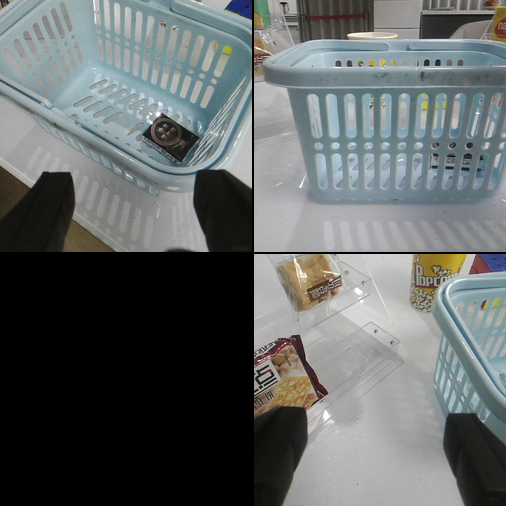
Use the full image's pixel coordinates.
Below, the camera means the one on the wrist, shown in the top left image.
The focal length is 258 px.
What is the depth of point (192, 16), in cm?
33.1
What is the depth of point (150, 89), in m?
0.47
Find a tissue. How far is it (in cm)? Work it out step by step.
Position in the image: (171, 136)
Endpoints: (150, 125), (188, 150)
Apparent size = sqrt((188 - 150)^2 + (150 - 125)^2) = 45 px
Actual size ≈ 7.0 cm
Depth = focal length * actual size / apparent size = 258 * 7.0 / 45 = 40.1 cm
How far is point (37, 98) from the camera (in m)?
0.26
